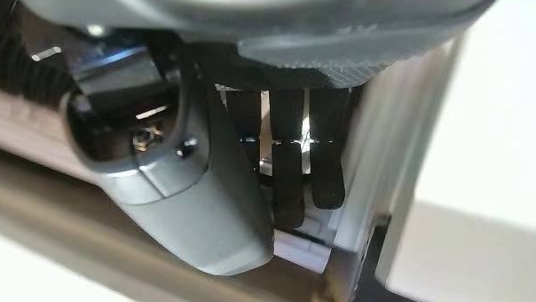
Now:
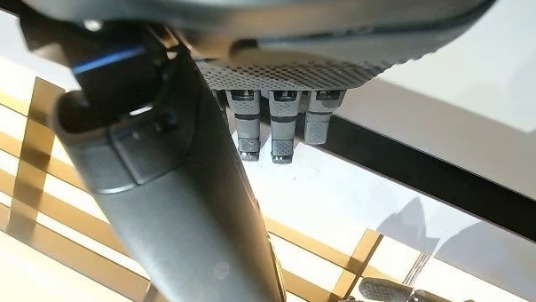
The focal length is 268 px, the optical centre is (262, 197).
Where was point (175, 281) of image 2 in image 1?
moved
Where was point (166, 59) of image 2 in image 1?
on the gripper
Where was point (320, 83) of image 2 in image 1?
on the gripper
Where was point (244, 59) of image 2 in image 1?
on the gripper
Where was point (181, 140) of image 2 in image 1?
on the gripper
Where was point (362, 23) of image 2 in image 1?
on the gripper
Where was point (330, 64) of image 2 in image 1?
on the gripper
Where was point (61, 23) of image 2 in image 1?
on the gripper
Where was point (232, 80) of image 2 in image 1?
moved
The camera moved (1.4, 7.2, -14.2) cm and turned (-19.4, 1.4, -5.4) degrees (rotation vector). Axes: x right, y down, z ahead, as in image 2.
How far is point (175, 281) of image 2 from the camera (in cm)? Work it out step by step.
In image 1: it moved, so can't triangulate
Depth by eye ~ 7.1 cm
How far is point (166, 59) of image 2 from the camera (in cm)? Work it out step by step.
In image 1: it moves with the camera, so can't triangulate
Depth by eye ~ 5.2 cm
